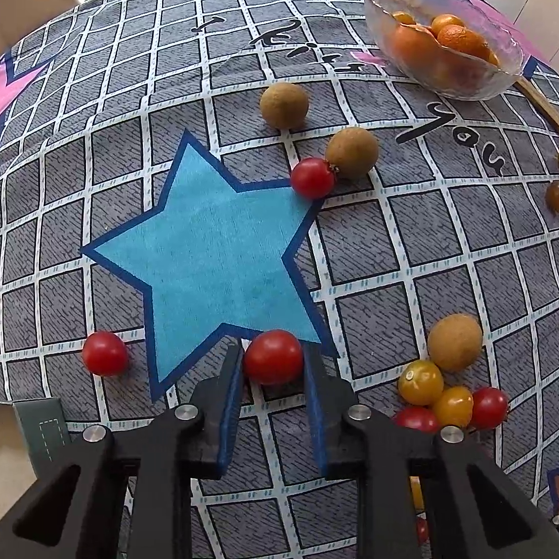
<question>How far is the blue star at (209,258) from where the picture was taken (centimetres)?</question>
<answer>13.9cm.</answer>
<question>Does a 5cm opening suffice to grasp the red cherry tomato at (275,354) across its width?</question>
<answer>Yes.</answer>
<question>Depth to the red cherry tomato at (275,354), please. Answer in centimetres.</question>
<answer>11.2cm.</answer>
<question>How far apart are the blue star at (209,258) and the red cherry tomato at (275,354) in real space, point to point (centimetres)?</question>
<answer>5.6cm.</answer>
